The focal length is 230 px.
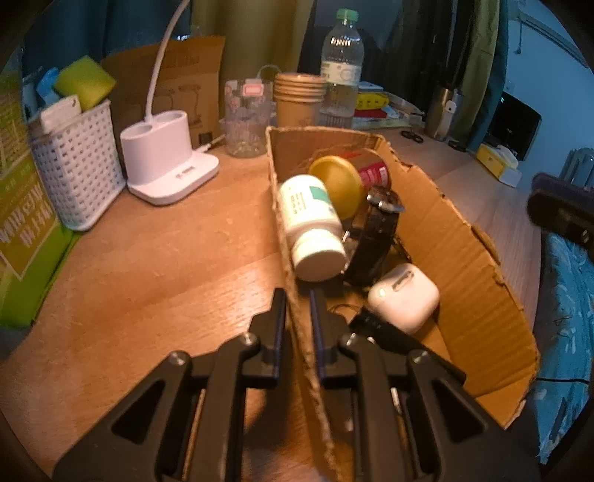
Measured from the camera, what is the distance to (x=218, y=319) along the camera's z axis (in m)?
0.137

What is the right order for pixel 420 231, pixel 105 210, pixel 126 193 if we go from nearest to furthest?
pixel 420 231
pixel 105 210
pixel 126 193

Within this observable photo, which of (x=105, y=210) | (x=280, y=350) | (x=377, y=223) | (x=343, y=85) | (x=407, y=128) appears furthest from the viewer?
(x=407, y=128)

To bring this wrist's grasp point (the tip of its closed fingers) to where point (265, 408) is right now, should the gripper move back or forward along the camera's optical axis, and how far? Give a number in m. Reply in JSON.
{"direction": "back", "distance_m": 0.028}

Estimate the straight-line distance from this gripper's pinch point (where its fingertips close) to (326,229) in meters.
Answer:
0.049

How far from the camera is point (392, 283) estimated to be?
0.140 meters

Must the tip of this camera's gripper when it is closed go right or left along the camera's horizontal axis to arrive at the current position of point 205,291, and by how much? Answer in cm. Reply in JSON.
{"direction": "left", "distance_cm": 6.2}

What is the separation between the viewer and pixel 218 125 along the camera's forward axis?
11.56 inches

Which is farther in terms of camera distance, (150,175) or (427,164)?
(427,164)

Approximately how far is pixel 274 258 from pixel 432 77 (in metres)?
1.250

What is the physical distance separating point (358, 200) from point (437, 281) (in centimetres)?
8.9

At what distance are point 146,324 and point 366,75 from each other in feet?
2.801

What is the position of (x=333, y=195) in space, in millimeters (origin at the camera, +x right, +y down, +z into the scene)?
(32, -36, 181)

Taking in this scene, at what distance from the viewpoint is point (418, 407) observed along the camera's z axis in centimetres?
4.7

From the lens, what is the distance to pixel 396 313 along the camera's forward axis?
126 millimetres

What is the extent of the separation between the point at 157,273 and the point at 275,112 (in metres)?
0.262

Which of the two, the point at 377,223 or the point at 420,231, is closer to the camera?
the point at 377,223

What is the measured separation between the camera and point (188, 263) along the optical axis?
0.539ft

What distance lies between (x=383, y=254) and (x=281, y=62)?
1.432 feet

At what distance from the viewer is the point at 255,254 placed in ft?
0.586

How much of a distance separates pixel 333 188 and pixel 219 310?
12.6cm

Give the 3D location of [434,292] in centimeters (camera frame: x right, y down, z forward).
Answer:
(9.9, 3.7, 13.6)

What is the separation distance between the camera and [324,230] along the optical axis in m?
0.147

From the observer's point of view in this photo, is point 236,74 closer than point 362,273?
No

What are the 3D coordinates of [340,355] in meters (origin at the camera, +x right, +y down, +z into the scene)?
(0.017, 0.042, 0.074)

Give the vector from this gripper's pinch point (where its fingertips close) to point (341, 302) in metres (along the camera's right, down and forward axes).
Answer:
(0.033, 0.009, 0.022)

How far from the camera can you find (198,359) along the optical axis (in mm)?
70
